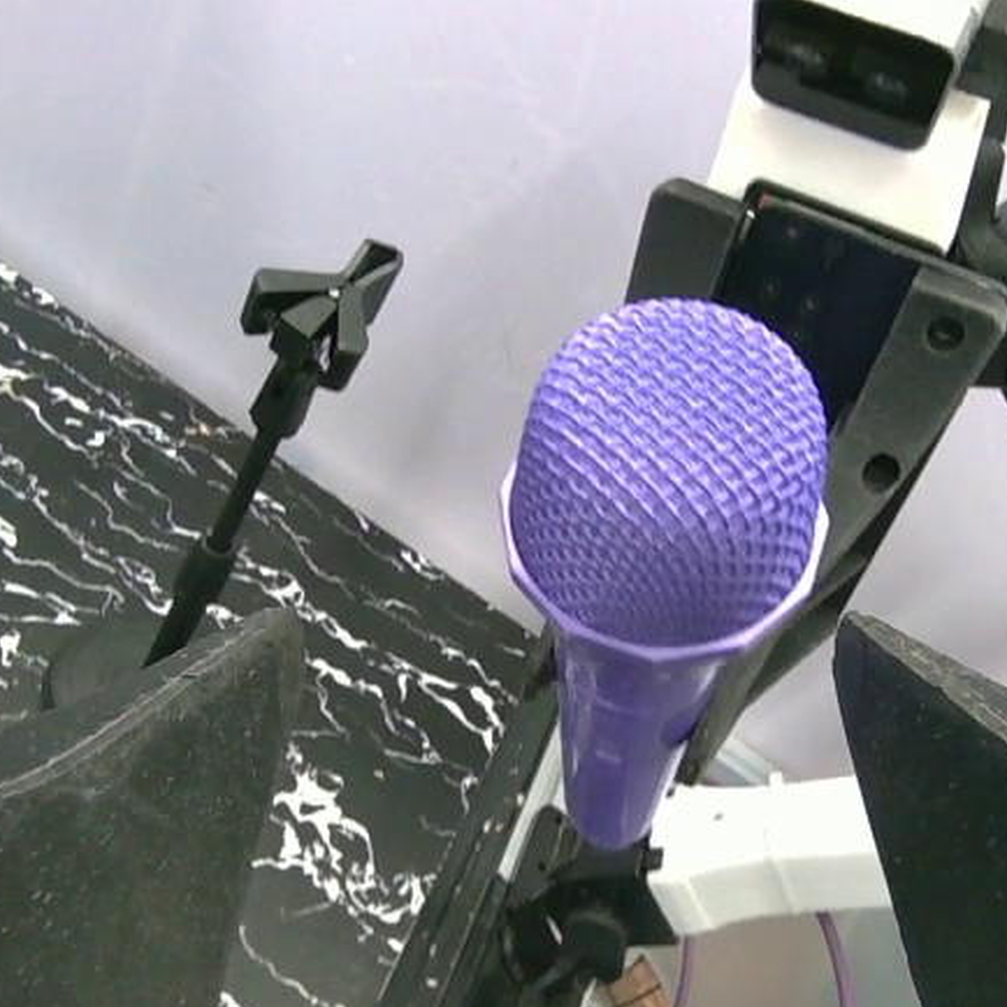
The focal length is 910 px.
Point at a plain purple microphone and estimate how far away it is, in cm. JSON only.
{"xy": [667, 523], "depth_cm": 11.5}
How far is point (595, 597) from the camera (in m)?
0.126
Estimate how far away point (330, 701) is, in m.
0.612
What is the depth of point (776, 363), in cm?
12.2
